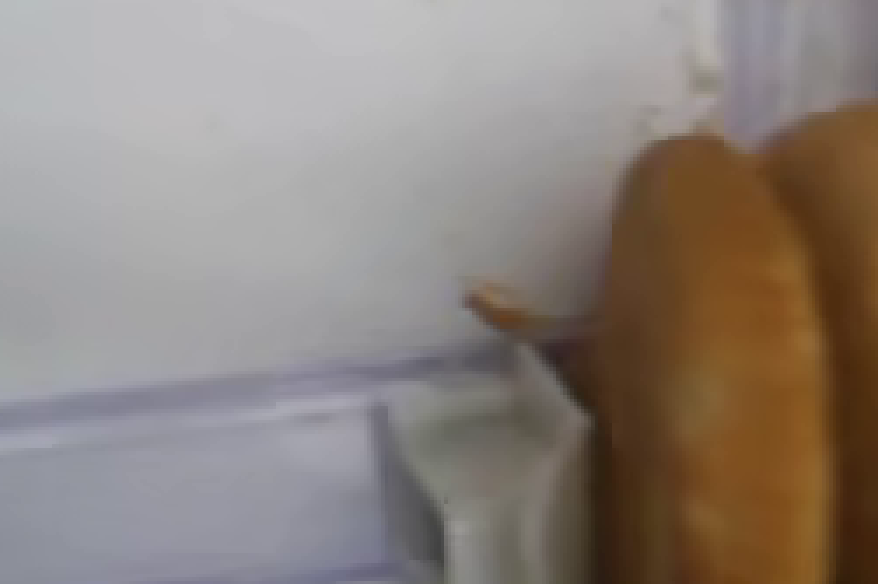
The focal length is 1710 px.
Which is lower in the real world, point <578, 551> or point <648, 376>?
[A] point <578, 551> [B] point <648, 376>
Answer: [A] point <578, 551>
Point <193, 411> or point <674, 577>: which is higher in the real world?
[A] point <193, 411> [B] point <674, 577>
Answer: [B] point <674, 577>
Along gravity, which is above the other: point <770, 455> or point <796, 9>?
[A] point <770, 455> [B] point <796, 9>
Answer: [A] point <770, 455>
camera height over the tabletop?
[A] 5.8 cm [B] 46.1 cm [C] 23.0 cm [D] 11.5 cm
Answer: [C] 23.0 cm
